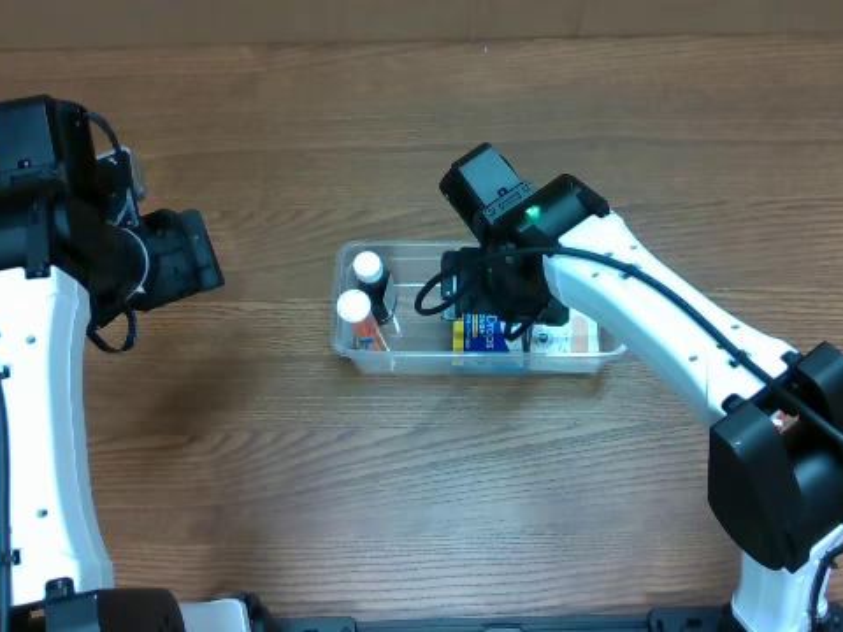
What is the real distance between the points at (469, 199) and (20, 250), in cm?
34.7
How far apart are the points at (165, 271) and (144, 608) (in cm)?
27.9
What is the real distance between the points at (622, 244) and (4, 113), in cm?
41.3
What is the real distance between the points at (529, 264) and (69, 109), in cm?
33.5
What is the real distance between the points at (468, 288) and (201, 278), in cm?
24.4
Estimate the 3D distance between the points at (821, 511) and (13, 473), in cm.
45.1
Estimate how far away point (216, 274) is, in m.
0.644
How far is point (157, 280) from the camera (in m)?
0.625
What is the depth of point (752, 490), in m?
0.456
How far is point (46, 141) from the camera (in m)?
0.509
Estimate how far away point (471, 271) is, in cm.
76.4
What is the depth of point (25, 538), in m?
0.392
